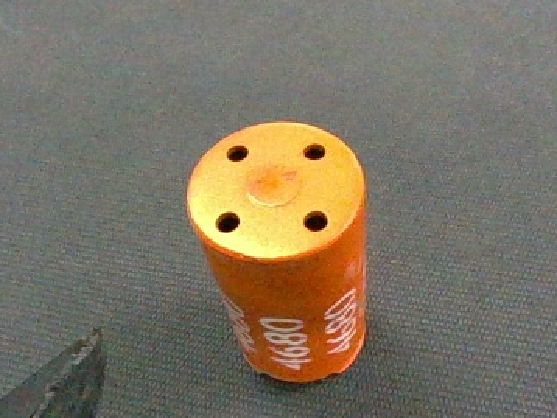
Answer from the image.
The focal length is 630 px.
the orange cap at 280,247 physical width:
4.3 centimeters
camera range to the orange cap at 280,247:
15.1 centimeters
